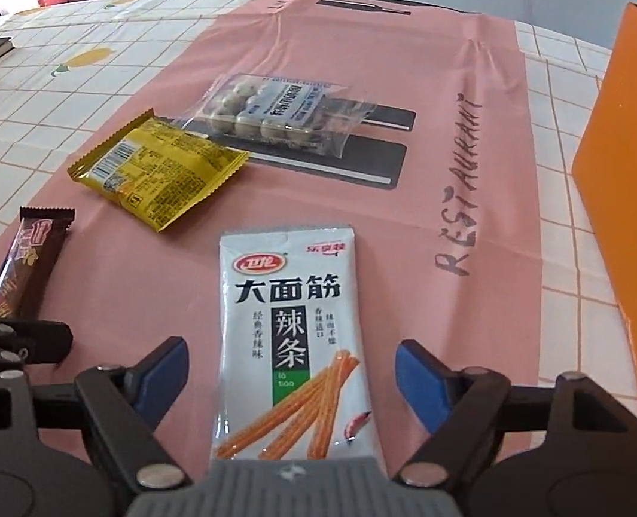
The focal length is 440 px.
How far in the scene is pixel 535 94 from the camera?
0.994 ft

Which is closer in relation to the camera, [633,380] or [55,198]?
[633,380]

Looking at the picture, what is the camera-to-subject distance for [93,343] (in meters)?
0.175

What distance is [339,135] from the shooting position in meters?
0.251

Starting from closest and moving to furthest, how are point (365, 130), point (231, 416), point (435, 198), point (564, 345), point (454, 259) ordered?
point (231, 416) < point (564, 345) < point (454, 259) < point (435, 198) < point (365, 130)

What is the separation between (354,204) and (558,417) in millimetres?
170

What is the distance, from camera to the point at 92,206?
0.230 meters

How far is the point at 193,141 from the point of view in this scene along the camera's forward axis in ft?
0.791

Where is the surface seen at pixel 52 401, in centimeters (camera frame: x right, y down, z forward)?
(-5.2, 2.9, 7.4)

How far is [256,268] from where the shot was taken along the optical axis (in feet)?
0.631

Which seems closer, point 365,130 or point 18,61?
point 365,130

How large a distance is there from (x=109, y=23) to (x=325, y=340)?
461mm

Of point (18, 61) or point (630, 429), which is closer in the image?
point (630, 429)

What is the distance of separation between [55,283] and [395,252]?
0.545 feet

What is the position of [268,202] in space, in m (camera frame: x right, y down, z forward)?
(-0.025, -0.029, 0.229)

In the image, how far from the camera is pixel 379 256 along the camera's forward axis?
20.6 centimetres

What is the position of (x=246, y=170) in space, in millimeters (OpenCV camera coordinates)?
(-40, -49, 246)

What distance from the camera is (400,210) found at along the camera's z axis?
8.85 inches

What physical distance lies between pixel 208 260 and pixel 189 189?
4.4 cm

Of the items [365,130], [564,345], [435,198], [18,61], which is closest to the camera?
[564,345]

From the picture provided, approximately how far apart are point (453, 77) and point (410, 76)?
0.035 meters

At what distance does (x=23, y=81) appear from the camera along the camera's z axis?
351 mm
